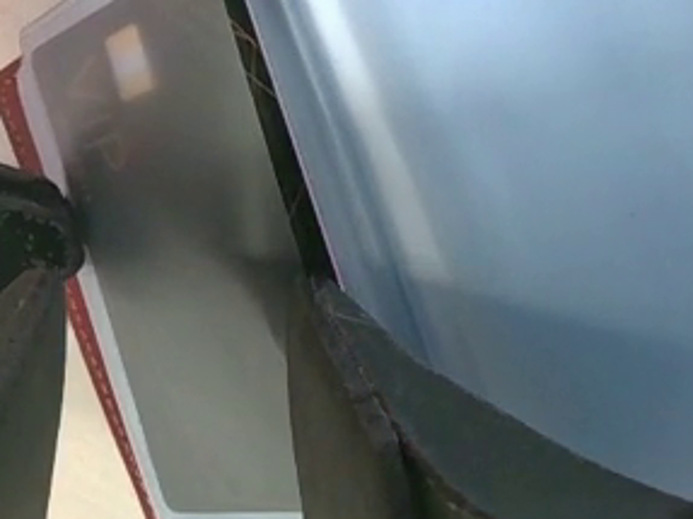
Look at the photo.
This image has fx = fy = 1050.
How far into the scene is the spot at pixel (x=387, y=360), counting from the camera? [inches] 4.3 inches
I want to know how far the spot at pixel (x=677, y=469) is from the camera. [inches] 5.0 inches
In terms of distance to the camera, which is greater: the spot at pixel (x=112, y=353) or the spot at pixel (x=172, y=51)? the spot at pixel (x=112, y=353)
